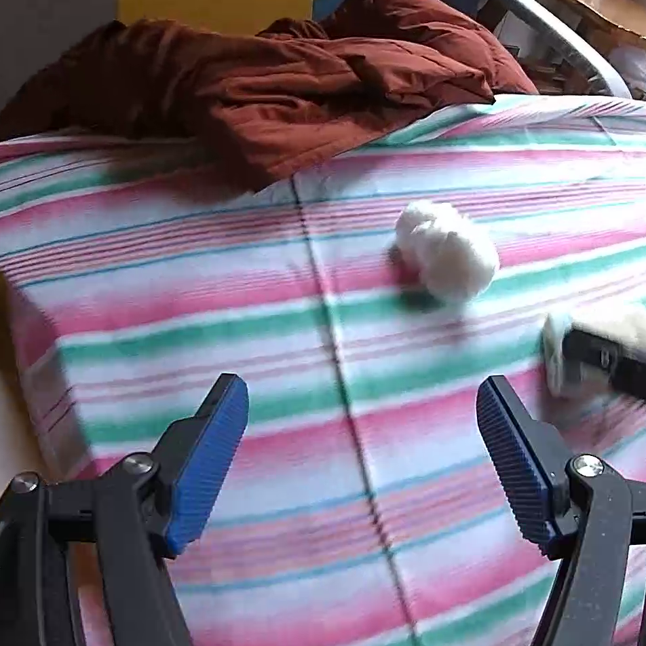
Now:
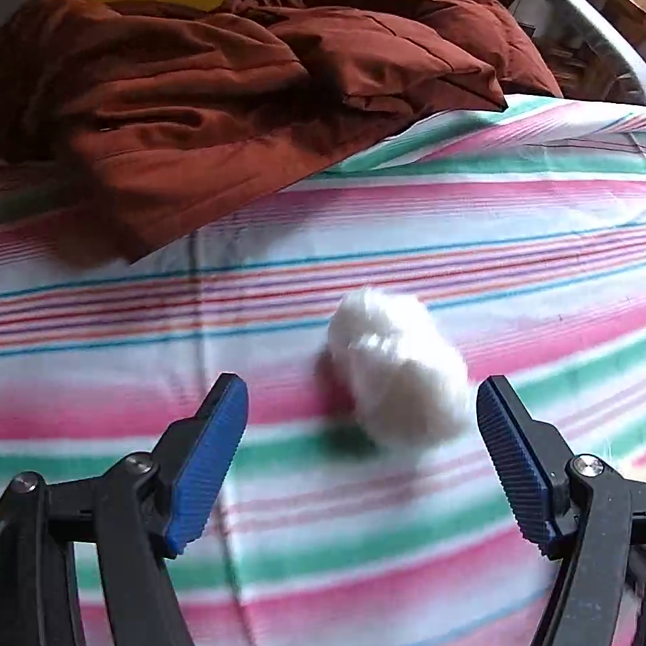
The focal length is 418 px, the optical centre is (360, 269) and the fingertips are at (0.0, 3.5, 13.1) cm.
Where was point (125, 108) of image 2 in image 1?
[246, 94]
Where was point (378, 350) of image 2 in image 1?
[431, 228]
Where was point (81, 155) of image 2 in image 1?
[222, 121]
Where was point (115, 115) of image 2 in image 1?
[240, 98]
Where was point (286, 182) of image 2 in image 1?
[357, 145]
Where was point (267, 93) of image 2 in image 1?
[335, 91]
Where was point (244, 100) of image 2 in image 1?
[319, 96]
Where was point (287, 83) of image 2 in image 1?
[347, 85]
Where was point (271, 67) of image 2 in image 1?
[335, 74]
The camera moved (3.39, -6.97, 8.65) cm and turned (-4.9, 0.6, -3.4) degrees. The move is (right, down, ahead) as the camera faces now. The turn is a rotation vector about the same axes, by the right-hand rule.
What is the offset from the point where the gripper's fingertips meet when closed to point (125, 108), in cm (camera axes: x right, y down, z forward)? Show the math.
Same point in image 1: (246, 94)
Lens distortion: too large to triangulate
Estimated depth ≈ 15.3 cm
Right of the camera ≈ -10.3 cm
Down from the camera ≈ -7.1 cm
From the fingertips = (right, down, depth) − fingertips = (-10.3, -7.1, 15.3) − (0.0, 3.5, 13.1) = (-10.3, -10.6, 2.2) cm
If I closed now, would that point be between the fingertips? no
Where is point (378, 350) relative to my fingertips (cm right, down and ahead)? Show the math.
Same point in image 1: (431, 228)
Lens distortion: small
Without the rotation = (431, 228) rotated by (4.9, -0.6, 3.4) degrees = (431, 196)
Shift in y = 196 − 350 = -154 px
Pixels from centre = 196 − 269 = -73 px
Depth = (focal length × move down − pixels from centre × move ahead) ÷ shift = (418 × (-6.97) − (-73) × 8.65) ÷ (-154) = (-2913.46 − (-631.45)) ÷ (-154) = -2282.01 ÷ (-154) = 14.8 cm
Right of the camera = (x − centre x) × depth ÷ focal length = (378 − 360) × 14.8 ÷ 418 = 0.6 cm
Down from the camera = (y − centre y) × depth ÷ focal length = (350 − 269) × 14.8 ÷ 418 = 2.9 cm
From the fingertips = (right, down, depth) − fingertips = (0.6, 2.9, 14.8) − (0.0, 3.5, 13.1) = (0.6, -0.6, 1.7) cm
If I closed now, would that point be between the fingertips? no
